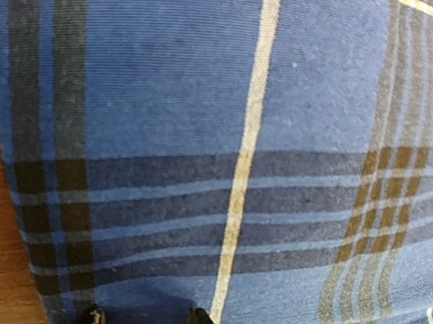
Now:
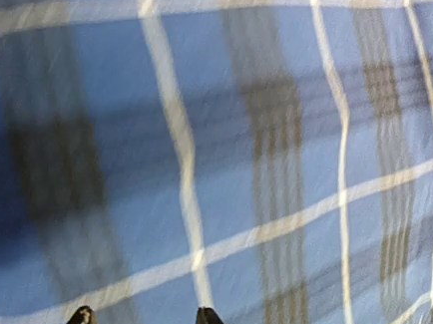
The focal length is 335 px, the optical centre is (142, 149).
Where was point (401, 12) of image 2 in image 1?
out of view
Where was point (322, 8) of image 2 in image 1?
out of view
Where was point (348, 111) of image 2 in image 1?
out of view
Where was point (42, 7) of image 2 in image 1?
out of view
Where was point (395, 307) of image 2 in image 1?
out of view
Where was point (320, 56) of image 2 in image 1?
out of view
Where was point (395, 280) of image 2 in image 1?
out of view
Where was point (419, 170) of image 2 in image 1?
out of view
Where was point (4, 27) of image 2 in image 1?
out of view
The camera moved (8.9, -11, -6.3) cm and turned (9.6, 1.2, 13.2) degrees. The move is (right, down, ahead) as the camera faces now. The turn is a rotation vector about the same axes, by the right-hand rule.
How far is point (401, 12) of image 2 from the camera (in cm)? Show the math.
Same point in image 1: out of view, so can't triangulate
Depth: about 18.5 cm
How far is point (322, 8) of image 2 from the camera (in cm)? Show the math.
Same point in image 1: out of view, so can't triangulate
Depth: about 16.7 cm
